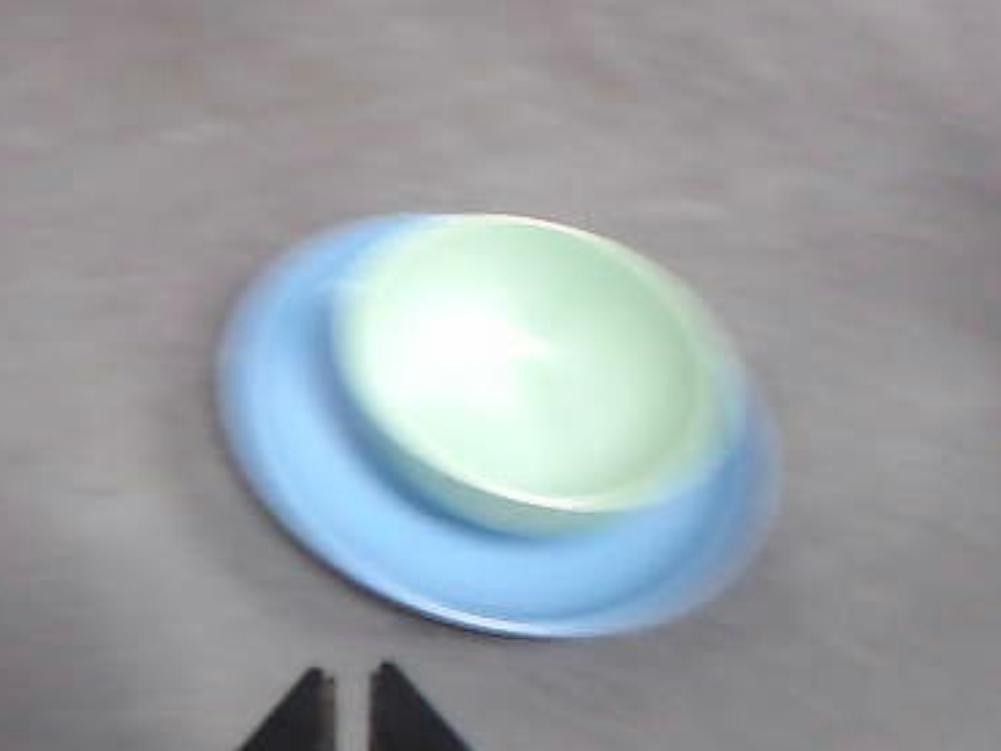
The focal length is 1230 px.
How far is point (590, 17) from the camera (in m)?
0.685
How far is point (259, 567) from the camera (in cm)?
43.7
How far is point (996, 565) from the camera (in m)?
0.477
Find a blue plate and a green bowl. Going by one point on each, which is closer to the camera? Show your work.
Blue plate: pixel (619, 576), depth ≈ 44.2 cm
Green bowl: pixel (535, 378), depth ≈ 49.3 cm
Depths: 44.2 < 49.3
Closer to the camera: blue plate
